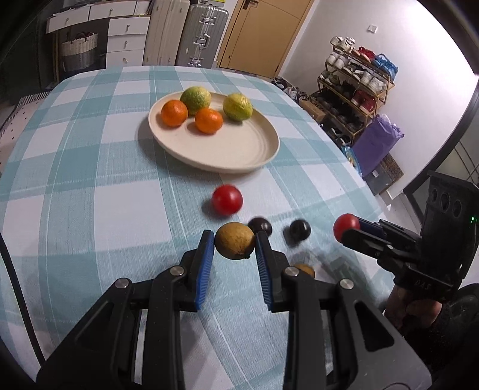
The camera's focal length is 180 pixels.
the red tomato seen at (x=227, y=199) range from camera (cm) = 20.1
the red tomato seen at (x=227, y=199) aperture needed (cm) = 3.5
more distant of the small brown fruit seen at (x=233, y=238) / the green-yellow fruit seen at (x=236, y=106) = green-yellow fruit
